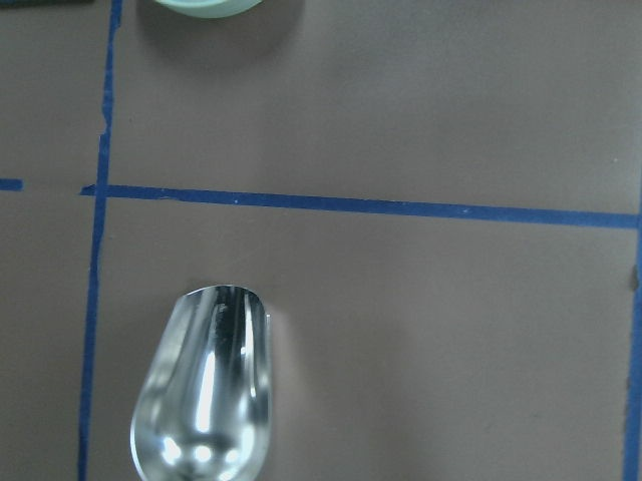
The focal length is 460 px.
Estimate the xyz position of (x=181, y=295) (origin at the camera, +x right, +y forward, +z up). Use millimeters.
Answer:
(-111, 364, -44)

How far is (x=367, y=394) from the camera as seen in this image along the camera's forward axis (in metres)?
0.341

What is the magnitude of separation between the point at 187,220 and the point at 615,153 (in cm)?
31.4

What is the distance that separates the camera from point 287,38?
354 mm

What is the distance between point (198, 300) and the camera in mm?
355

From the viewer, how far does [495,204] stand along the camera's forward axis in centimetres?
33.0

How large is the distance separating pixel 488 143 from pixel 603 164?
7.8cm

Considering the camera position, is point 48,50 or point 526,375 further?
point 48,50

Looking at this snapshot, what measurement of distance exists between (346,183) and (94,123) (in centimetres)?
21.2

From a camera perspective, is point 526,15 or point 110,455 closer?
point 526,15

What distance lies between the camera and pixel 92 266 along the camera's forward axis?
37.6cm

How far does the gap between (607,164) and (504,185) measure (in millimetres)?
70

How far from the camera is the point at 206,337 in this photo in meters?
0.342

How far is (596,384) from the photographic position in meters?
0.318

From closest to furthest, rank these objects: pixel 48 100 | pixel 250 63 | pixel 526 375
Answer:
pixel 526 375 → pixel 250 63 → pixel 48 100

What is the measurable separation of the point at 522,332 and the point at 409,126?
0.547ft

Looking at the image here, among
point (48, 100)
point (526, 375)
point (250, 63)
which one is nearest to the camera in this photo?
point (526, 375)

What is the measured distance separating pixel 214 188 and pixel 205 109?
0.063 m

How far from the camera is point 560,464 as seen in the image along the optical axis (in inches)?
12.60

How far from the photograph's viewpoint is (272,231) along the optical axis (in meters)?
0.353

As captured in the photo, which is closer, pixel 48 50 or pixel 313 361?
pixel 313 361

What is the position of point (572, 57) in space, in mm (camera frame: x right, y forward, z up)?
(175, 324, 127)

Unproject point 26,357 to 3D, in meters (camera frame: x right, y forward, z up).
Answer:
(-0.245, 0.382, -0.098)
